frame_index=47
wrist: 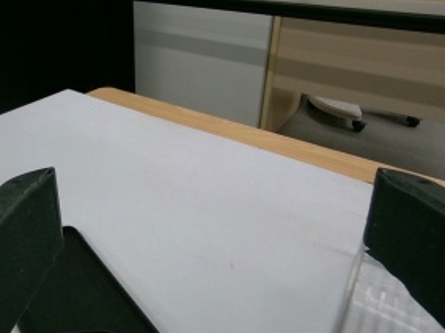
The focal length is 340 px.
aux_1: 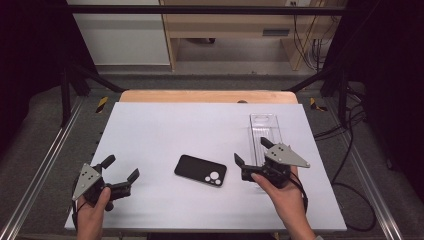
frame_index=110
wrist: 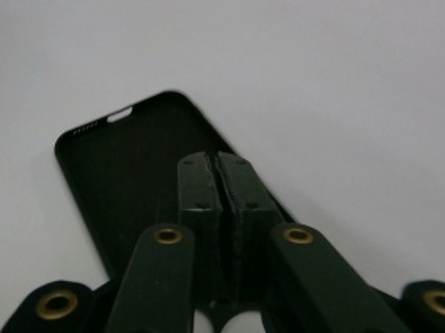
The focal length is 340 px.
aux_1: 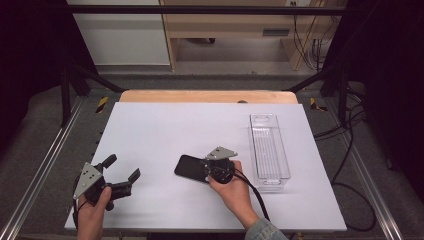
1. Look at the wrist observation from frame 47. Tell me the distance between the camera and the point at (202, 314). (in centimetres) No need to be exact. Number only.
27
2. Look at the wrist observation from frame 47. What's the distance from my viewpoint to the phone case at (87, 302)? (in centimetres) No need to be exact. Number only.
26
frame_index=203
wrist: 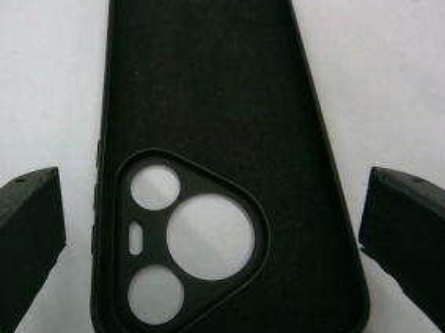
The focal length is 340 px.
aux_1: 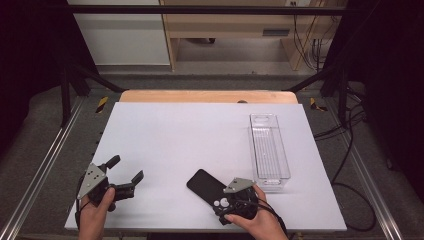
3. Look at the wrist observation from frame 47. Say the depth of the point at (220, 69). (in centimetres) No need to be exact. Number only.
162
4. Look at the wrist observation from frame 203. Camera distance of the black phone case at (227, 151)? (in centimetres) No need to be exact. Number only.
13
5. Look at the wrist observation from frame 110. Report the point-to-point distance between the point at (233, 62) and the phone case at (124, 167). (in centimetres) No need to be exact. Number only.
11
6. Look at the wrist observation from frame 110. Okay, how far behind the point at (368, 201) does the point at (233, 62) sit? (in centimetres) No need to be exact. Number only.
6
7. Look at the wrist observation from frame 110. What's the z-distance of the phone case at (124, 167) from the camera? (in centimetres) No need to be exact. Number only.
18
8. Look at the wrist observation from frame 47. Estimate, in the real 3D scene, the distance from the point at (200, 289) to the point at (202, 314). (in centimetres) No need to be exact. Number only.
2
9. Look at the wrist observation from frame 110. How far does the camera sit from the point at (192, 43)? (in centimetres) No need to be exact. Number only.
25
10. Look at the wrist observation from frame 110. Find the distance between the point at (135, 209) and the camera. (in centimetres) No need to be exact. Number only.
16
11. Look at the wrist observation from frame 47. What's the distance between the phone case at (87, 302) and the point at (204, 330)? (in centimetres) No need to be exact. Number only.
10
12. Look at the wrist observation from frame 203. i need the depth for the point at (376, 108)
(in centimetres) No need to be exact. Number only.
14
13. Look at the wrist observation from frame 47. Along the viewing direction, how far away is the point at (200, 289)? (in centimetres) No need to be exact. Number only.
29
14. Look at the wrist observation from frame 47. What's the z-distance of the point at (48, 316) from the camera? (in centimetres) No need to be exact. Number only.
25
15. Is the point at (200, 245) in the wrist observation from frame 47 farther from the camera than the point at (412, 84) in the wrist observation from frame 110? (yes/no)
yes
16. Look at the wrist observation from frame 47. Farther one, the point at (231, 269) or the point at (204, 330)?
point at (231, 269)
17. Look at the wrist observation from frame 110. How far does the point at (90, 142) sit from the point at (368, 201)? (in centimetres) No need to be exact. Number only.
15
